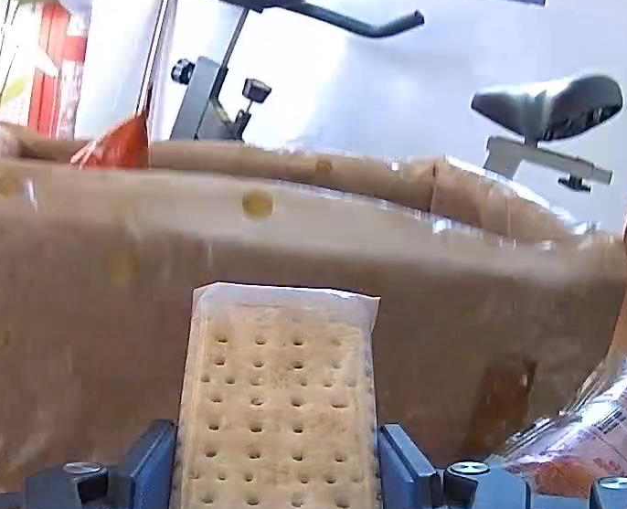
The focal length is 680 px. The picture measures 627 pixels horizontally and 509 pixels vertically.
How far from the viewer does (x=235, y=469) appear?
0.447ft

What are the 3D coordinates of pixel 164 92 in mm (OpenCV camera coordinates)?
(-372, -411, 1668)

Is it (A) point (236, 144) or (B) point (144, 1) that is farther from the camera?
(B) point (144, 1)

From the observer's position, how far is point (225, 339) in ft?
0.538

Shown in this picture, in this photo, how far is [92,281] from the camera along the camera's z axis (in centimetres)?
23.1

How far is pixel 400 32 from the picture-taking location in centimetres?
130.7

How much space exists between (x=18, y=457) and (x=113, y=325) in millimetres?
71

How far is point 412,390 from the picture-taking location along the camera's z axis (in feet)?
0.909

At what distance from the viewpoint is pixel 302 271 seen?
0.812 ft

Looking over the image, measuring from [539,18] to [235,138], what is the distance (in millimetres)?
644

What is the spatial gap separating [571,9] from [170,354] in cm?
122.5

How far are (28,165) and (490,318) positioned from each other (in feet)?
0.624

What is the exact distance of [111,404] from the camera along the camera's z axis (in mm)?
247

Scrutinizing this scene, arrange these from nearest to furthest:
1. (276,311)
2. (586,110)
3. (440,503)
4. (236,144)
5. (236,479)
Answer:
(440,503) → (236,479) → (276,311) → (236,144) → (586,110)

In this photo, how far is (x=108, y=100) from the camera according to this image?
1.571 meters

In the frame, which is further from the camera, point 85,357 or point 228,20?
point 228,20

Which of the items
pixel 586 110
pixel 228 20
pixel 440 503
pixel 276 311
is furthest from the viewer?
pixel 228 20

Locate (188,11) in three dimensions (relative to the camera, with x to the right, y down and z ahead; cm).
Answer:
(-30.9, -61.6, 163.3)

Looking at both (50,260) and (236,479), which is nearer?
(236,479)

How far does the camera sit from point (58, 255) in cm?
22.6

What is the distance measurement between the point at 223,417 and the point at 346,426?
27 mm

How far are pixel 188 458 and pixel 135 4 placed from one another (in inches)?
64.14

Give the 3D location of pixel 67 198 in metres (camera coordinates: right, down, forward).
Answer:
(-0.085, -0.020, 0.226)
